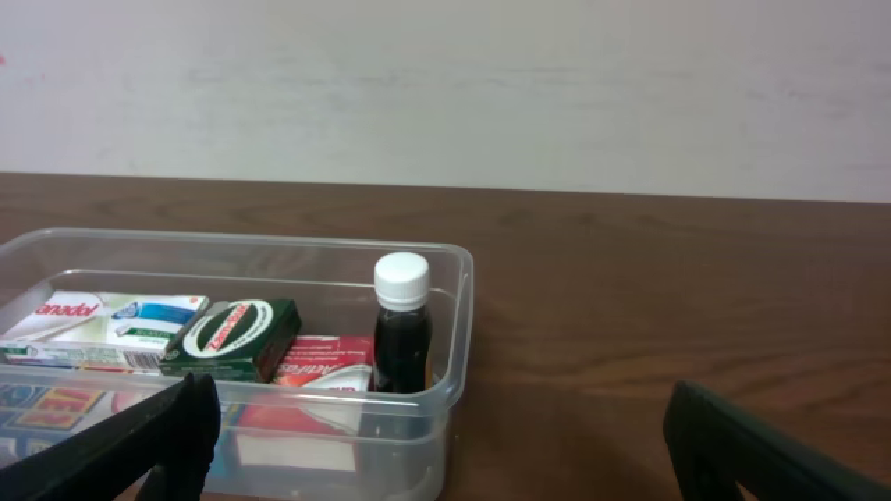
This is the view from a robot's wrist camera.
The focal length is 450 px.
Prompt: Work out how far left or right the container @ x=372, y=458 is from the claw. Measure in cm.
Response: Left: 3.5 cm.

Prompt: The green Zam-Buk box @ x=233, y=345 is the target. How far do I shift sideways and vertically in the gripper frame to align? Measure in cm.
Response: Left: 12.6 cm; down: 9.5 cm.

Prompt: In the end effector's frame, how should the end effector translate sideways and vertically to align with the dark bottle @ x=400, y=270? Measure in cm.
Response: Left: 2.2 cm; down: 3.8 cm.

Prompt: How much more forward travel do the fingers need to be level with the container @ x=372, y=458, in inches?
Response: Roughly 3.5 in.

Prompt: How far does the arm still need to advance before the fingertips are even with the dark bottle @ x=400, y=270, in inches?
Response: Roughly 5.5 in.

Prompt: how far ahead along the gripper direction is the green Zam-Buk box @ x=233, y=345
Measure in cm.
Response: Roughly 14.9 cm.

